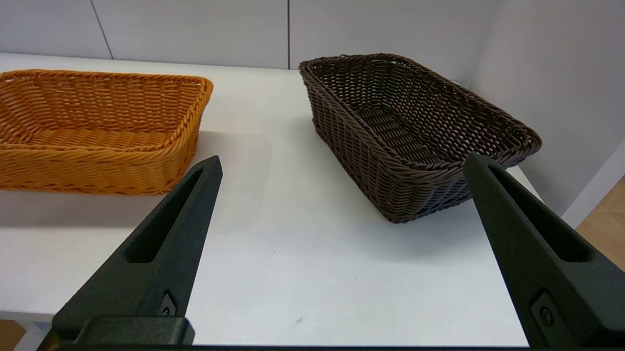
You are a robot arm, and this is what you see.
Tell me how far into the scene the spot at pixel [74, 259] sits, measured from the camera.
a: 1.30 meters b: 0.31 meters c: 2.65 meters d: 0.64 meters
b
the depth at the spot at pixel [86, 144]?
a: 0.82 meters b: 0.46 meters c: 0.14 meters d: 0.26 meters
b
Seen from the camera, which is farther off, the spot at pixel [381, 324] or the spot at pixel [404, 222]?
a: the spot at pixel [404, 222] b: the spot at pixel [381, 324]
a
i need the depth for the spot at pixel [192, 81]
a: 0.44 meters b: 0.69 meters c: 0.29 meters d: 0.18 meters
a
What's the straight distance from the spot at pixel [86, 144] over to the spot at pixel [72, 172]?
a: 0.36 meters b: 0.14 meters c: 0.23 meters d: 0.09 meters
b
